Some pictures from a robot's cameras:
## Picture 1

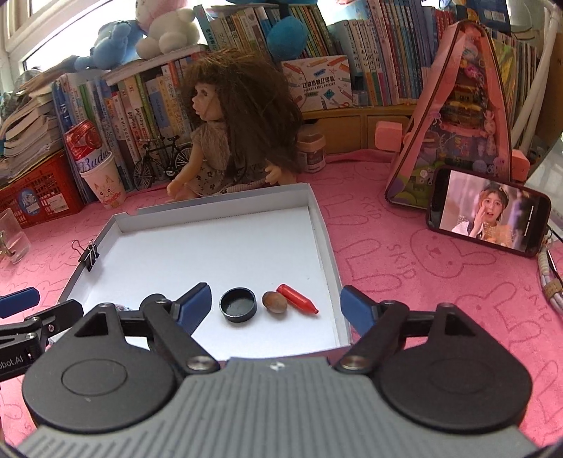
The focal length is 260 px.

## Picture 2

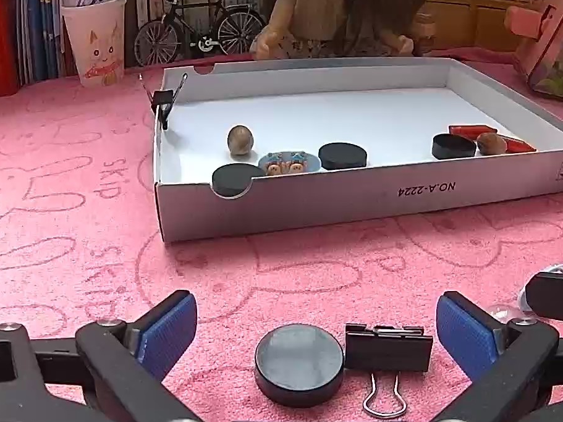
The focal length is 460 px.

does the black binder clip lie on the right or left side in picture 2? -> right
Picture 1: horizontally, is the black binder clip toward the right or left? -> left
